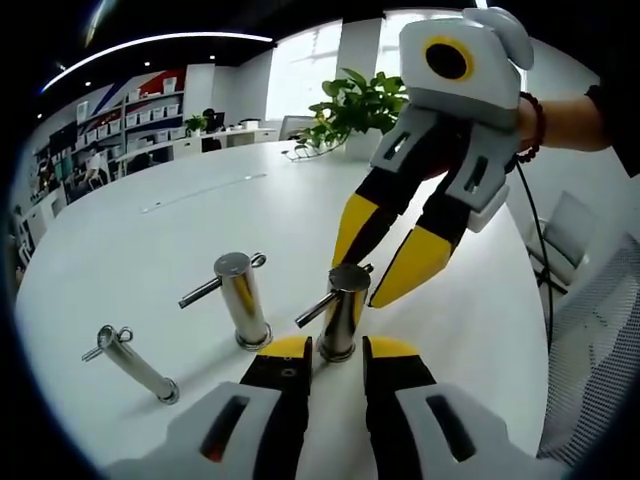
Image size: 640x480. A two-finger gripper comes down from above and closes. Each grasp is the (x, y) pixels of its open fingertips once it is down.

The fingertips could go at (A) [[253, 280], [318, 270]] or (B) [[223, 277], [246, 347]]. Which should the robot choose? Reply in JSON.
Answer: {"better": "B", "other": "finger_hits_object"}

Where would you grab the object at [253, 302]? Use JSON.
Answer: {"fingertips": [[214, 295], [283, 289]]}

